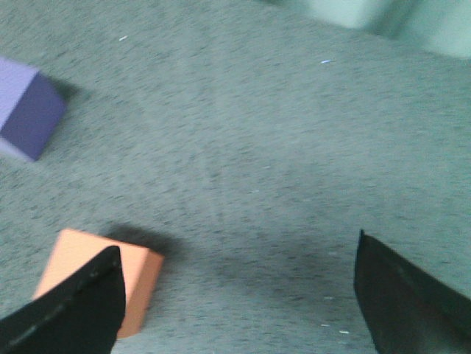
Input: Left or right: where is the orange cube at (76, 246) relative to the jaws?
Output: left
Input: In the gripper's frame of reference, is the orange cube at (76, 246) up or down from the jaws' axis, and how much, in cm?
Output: down by 6.6
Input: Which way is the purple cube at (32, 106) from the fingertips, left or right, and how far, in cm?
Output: left by 16.8
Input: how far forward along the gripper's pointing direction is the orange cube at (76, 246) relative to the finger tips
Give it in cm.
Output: 11.5
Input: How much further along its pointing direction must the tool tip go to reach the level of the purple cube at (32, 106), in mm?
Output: 197
